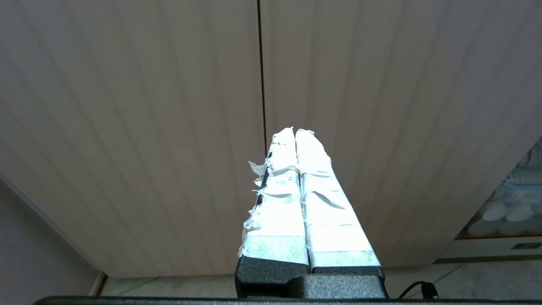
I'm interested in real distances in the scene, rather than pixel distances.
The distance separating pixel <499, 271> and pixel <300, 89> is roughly 81.3 cm.
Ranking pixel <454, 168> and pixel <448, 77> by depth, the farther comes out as pixel <454, 168>.
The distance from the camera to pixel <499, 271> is 74.5 cm.
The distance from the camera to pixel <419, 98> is 35.5 cm.
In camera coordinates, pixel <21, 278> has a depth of 52.2 cm.
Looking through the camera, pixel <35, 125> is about 37.1 cm away.
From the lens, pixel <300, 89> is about 34.0 cm away.
